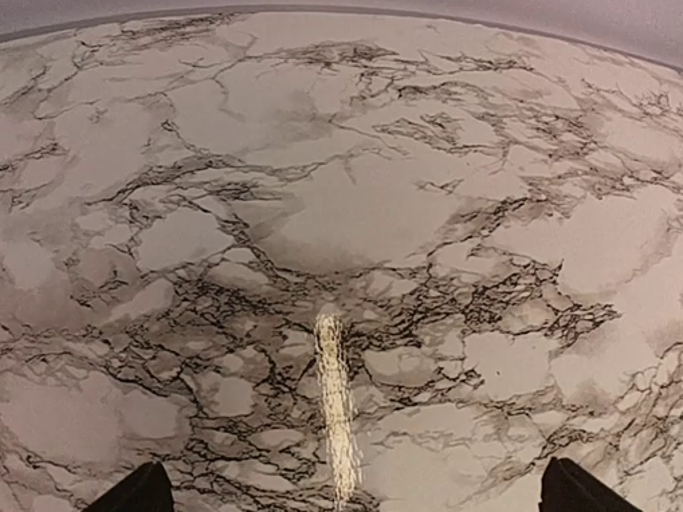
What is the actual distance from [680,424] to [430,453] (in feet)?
0.62

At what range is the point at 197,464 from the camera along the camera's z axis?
0.656ft

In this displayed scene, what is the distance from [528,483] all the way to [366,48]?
34.9 cm

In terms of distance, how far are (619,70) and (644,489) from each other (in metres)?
0.44

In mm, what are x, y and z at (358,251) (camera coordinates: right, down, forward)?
(10, -3, 268)

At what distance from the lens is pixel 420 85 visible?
1.148ft

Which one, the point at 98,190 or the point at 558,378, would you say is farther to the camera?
the point at 98,190

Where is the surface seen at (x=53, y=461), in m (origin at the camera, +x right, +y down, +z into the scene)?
(-0.150, 0.106, 0.186)

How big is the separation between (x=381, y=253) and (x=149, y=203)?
148mm

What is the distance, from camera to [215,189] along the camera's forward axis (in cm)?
27.6

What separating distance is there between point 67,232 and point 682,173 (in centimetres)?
52.7

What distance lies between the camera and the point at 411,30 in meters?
0.39

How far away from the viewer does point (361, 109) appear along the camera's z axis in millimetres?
326

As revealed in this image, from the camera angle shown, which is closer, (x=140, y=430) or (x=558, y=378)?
(x=140, y=430)

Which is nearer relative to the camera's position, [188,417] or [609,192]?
[188,417]

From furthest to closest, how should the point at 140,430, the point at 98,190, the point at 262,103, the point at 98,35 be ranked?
the point at 98,35, the point at 262,103, the point at 98,190, the point at 140,430

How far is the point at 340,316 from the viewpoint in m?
0.25

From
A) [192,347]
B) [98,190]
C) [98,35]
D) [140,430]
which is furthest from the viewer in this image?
[98,35]

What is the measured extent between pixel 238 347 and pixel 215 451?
0.183ft

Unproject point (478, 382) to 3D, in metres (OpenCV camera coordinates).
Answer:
(0.076, 0.071, 0.239)

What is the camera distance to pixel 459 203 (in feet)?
0.97

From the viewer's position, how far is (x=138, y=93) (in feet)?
1.01

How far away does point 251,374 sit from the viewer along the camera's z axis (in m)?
0.23
